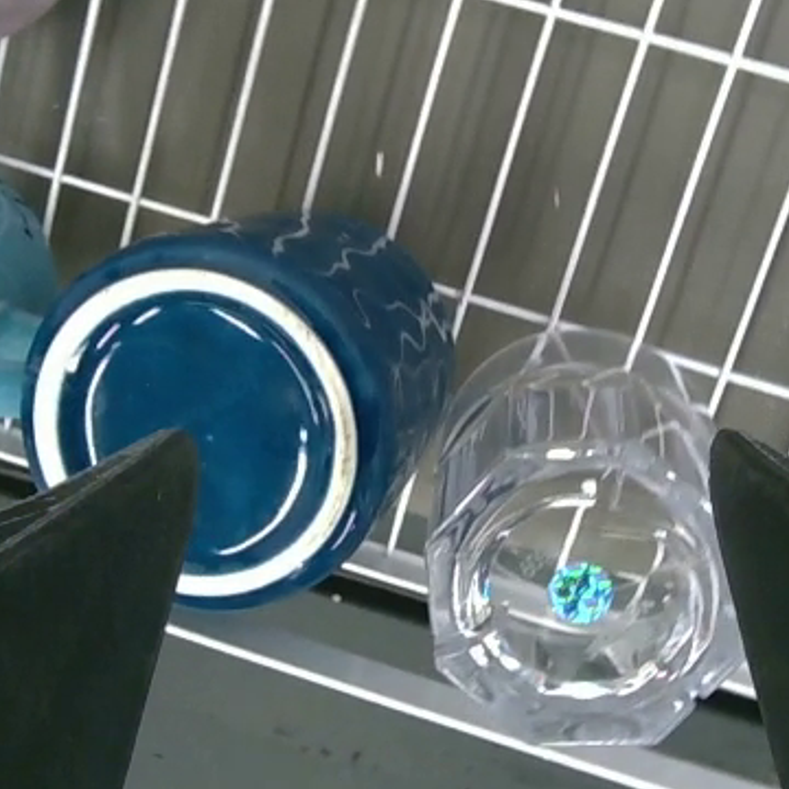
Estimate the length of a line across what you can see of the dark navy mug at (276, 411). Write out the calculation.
Physical size: about 7.7 cm
Edges: (98, 266), (387, 501)
Apparent size = sqrt((387 - 98)^2 + (501 - 266)^2) = 372 px
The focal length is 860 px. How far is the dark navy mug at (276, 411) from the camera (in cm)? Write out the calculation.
Depth = focal length * physical size / apparent size = 860 * 7.7 / 372 = 17.8 cm
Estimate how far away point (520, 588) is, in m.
0.178
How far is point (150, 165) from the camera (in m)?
0.304
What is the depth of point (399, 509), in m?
0.310
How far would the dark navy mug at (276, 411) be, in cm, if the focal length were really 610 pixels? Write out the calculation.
Depth = focal length * physical size / apparent size = 610 * 7.7 / 372 = 12.6 cm
